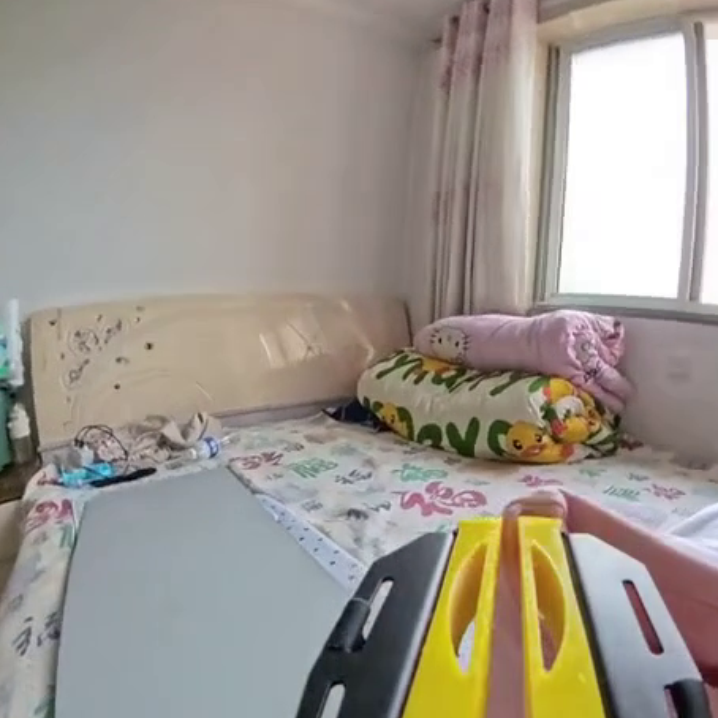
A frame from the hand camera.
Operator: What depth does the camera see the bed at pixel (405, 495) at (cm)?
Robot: 144.9cm.
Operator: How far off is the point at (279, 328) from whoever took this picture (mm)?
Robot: 3314mm.
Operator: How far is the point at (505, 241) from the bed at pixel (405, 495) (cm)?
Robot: 205.5cm.
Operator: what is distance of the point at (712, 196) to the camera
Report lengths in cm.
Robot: 202.8cm.
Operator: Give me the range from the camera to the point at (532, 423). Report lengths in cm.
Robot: 176.5cm.
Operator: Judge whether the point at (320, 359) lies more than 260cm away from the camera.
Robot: Yep.
